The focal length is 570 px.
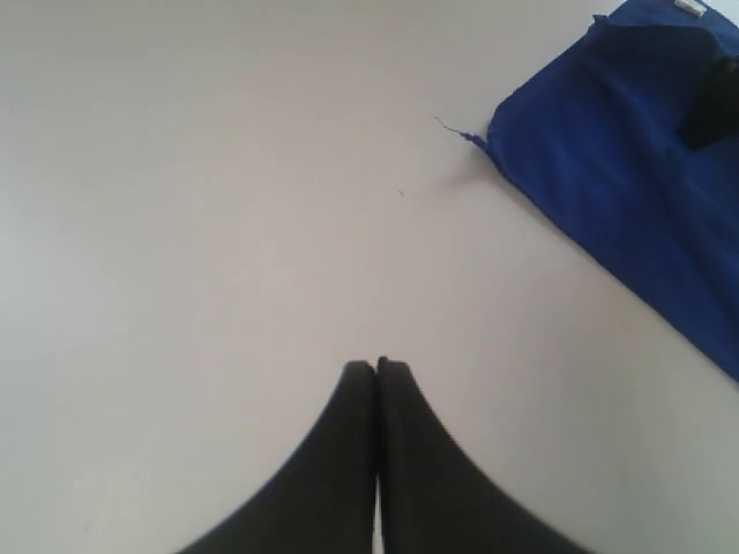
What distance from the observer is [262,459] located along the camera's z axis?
0.324 meters

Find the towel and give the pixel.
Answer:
(624, 173)

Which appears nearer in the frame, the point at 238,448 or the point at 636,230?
the point at 238,448

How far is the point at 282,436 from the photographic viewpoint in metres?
0.330

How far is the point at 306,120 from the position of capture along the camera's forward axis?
0.451 metres

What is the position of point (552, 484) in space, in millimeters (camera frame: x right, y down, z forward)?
(105, 132, 325)

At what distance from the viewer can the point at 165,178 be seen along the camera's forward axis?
41.7cm

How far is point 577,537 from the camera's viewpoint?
1.024 ft

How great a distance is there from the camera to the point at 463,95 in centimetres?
47.2

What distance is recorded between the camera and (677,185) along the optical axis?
1.369 ft

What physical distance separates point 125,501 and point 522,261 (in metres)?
0.284

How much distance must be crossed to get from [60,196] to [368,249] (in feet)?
0.724

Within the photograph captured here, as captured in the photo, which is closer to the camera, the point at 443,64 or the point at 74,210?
the point at 74,210

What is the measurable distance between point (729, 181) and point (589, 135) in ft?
0.342

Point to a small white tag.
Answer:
(689, 8)

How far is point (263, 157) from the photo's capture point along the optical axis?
0.431 meters

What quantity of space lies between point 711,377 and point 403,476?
1.173 feet

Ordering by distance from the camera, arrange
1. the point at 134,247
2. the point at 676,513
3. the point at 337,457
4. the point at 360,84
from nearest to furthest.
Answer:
the point at 337,457
the point at 676,513
the point at 134,247
the point at 360,84

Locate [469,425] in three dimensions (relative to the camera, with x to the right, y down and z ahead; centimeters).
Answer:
(6.1, 10.3, 33.9)
